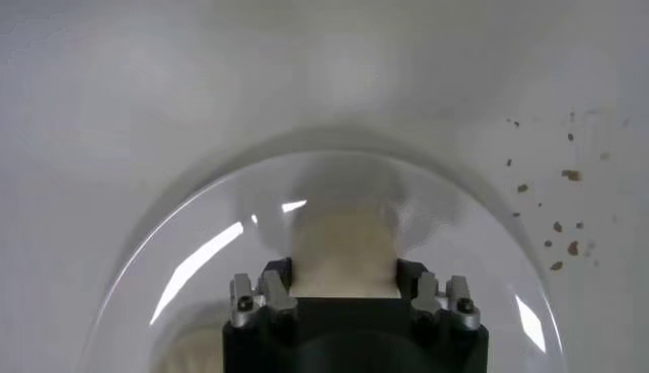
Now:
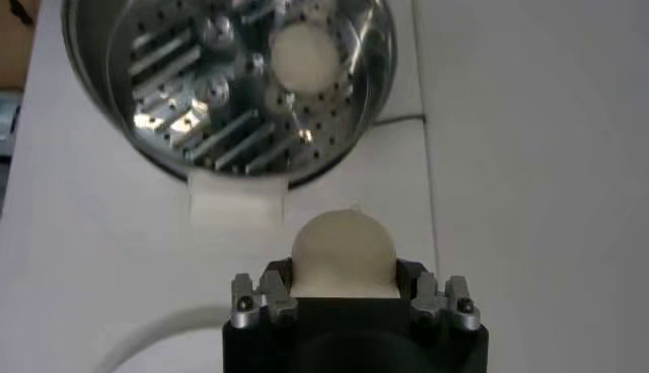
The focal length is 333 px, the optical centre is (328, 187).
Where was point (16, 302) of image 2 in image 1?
[10, 109]
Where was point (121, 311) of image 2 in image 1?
[174, 134]
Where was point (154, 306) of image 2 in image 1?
[228, 128]
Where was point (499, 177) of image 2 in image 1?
out of view
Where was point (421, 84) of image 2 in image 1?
out of view
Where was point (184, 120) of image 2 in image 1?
out of view
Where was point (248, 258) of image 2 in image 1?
[388, 51]
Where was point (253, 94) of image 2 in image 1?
out of view
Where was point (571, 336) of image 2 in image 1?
out of view
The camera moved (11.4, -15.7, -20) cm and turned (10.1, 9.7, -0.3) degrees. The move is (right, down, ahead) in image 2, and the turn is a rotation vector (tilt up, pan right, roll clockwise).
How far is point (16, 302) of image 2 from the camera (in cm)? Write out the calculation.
Match in image 1: (10, 109)
Lens distortion: small
Corrected for the turn = (10, 109) rotated by (-10.1, -9.7, 0.3) degrees = (-107, 157)
Shift in y = 157 − 302 = -145 px
Pixels from centre = 157 − 187 = -30 px
Depth = (focal length × move down − pixels from centre × move ahead) ÷ shift = (333 × (-15.7) − (-30) × (-20)) ÷ (-145) = (-5228.1 − 600) ÷ (-145) = -5828.1 ÷ (-145) = 40.2 cm
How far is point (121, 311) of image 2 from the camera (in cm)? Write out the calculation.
Match in image 1: (174, 134)
Lens distortion: small
Corrected for the turn = (174, 134) rotated by (-10.1, -9.7, 0.3) degrees = (102, 190)
Shift in y = 190 − 311 = -121 px
Pixels from centre = 190 − 187 = 3 px
Depth = (focal length × move down − pixels from centre × move ahead) ÷ shift = (333 × (-15.7) − 3 × (-20)) ÷ (-121) = (-5228.1 − (-60)) ÷ (-121) = -5168.1 ÷ (-121) = 42.7 cm
